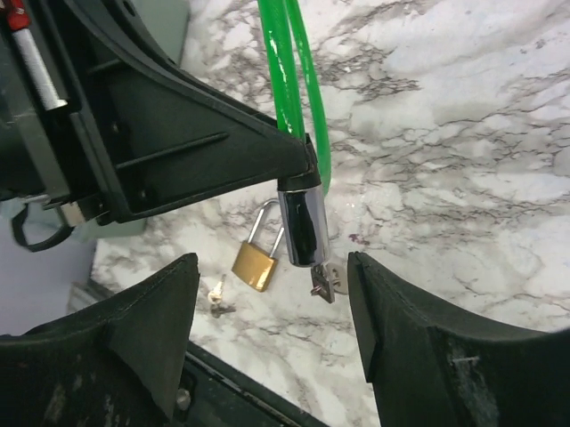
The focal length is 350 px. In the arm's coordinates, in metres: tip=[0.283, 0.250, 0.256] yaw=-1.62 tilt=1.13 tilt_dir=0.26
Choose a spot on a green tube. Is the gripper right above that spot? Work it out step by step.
Green tube: pixel (276, 46)
Spot straight below the gripper: (304, 263)
Gap right in the picture ≈ 0.012 m (as if seen from straight overhead; perspective puts the point's pixel left of the landing spot)
Gap up in the picture ≈ 0.090 m
Picture right, in the arm's axes = (cos(yaw), sin(yaw)) = (cos(-1.62), sin(-1.62)) = (-0.049, -0.999)
Picture up, in the arm's axes = (-sin(yaw), cos(yaw)) = (0.999, -0.049)
Move = gap right × picture right + gap up × picture up = 0.012 × (-0.049, -0.999) + 0.090 × (0.999, -0.049) = (0.089, -0.016) m
New position = tip + move = (0.283, 0.250) + (0.089, -0.016) = (0.372, 0.234) m
Length of the move = √(0.089² + (-0.016)²) = 0.090 m
Lined up (within 0.02 m)? 0.090 ≥ 0.02, so no
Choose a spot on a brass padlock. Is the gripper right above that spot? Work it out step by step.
Brass padlock: pixel (254, 266)
Spot straight below the gripper: (304, 263)
Gap right in the picture ≈ -0.196 m
Gap up in the picture ≈ 0.007 m
Picture right, in the arm's axes = (cos(yaw), sin(yaw)) = (cos(-1.62), sin(-1.62)) = (-0.049, -0.999)
Picture up, in the arm's axes = (-sin(yaw), cos(yaw)) = (0.999, -0.049)
Move = gap right × picture right + gap up × picture up = -0.196 × (-0.049, -0.999) + 0.007 × (0.999, -0.049) = (0.017, 0.195) m
New position = tip + move = (0.283, 0.250) + (0.017, 0.195) = (0.300, 0.445) m
Length of the move = √(0.017² + 0.195²) = 0.196 m
Lined up (within 0.02 m)? 0.196 ≥ 0.02, so no
